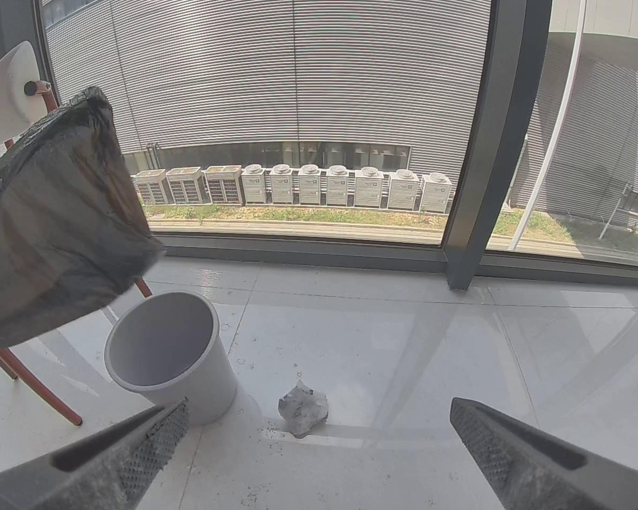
Q1. Depth-wise, the spot at pixel (x=340, y=427) or the spot at pixel (x=250, y=53): which comes first?
A1. The spot at pixel (x=340, y=427)

Q2. The spot at pixel (x=414, y=449) closer than the spot at pixel (x=193, y=203)? Write 1 for yes and 0 for no.
A2. 1

Q3. depth from camera for the spot at pixel (x=176, y=507)
Use centimeters.
A3. 38.5 cm

Q4. I want to know how far the spot at pixel (x=267, y=69) is from the camera. Use centimeters.
A4. 68.3 cm

Q5. I need the actual distance from the spot at pixel (x=267, y=69) to the spot at pixel (x=251, y=455), not the on-screen one. Use centimeters.
A5. 95.2 cm

Q6. Looking at this photo, what's the depth of the spot at pixel (x=251, y=455) in centimeters?
A6. 48.6 cm

Q7. The spot at pixel (x=176, y=507) is how far from the spot at pixel (x=193, y=203) in centimeters?
A7. 92.4 cm

